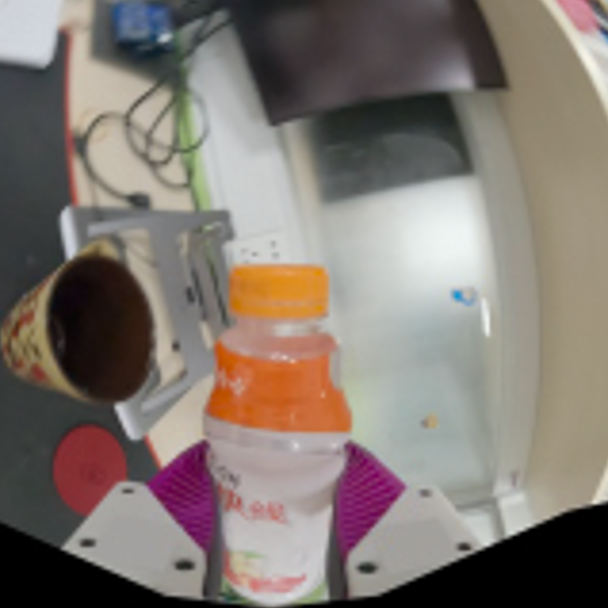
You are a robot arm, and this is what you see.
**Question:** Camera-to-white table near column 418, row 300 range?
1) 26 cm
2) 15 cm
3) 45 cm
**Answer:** 3

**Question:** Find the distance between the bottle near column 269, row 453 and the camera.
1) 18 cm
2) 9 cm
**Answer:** 2

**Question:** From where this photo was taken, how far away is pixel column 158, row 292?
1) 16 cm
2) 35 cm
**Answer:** 2

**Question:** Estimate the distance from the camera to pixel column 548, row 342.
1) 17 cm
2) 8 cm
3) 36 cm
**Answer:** 3

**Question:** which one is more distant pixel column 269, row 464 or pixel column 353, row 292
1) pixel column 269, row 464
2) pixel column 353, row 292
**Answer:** 2

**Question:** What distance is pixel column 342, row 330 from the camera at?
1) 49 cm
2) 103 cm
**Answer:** 1

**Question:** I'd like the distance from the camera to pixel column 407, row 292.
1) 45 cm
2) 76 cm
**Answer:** 1

